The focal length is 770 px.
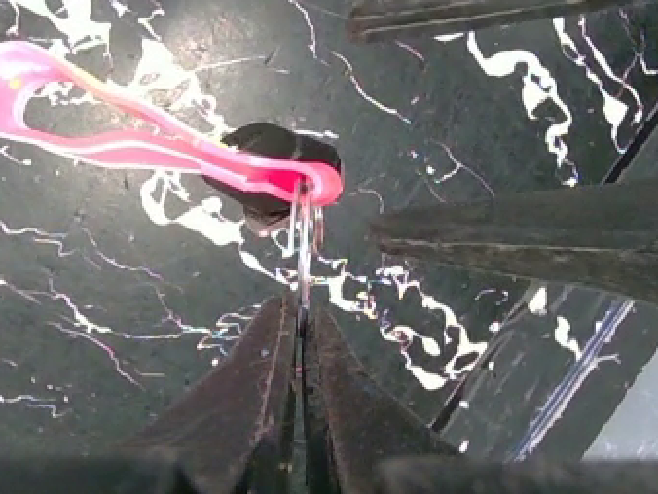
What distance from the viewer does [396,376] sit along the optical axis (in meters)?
0.401

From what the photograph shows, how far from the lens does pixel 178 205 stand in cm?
31.3

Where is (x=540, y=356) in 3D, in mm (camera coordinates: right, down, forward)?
(123, 64, 451)

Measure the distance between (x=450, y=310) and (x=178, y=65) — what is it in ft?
0.638

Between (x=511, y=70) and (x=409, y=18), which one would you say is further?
(x=511, y=70)

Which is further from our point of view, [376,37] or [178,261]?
[178,261]

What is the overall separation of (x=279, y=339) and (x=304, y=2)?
228 millimetres

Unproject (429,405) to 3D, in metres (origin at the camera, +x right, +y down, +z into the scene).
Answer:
(0.054, 0.085, 0.419)

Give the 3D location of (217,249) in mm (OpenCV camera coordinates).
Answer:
(-48, 1, 328)

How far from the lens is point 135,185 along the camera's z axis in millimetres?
302

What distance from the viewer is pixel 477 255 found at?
0.122 meters

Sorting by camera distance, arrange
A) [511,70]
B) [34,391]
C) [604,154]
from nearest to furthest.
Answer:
[34,391], [511,70], [604,154]

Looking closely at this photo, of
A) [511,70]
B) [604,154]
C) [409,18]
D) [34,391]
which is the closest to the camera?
[409,18]

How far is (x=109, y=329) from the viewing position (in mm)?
317

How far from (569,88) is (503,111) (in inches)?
1.75

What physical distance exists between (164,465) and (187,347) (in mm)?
308

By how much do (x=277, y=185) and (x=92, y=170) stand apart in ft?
0.591

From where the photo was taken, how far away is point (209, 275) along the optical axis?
13.01 inches

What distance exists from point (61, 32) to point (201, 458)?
0.237m

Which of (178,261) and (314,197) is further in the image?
(178,261)

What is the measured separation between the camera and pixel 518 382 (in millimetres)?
448

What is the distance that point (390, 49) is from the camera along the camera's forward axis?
339 mm

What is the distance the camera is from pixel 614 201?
129mm
